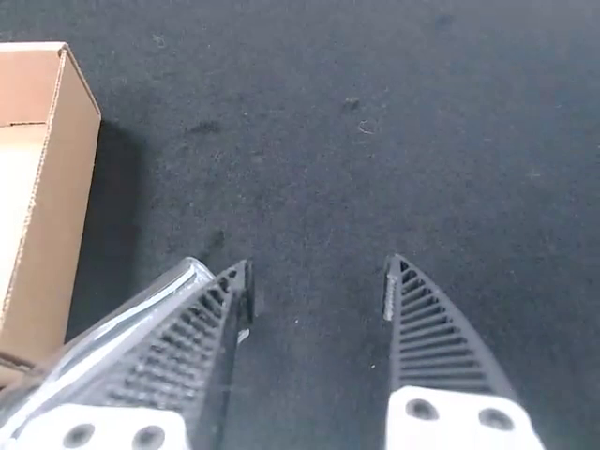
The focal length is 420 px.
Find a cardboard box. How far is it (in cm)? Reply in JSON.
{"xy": [42, 187], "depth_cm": 17.2}
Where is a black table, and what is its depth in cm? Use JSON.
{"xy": [375, 141], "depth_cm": 24.5}
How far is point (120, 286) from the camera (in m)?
0.201
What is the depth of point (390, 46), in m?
0.284
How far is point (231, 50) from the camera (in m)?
0.282
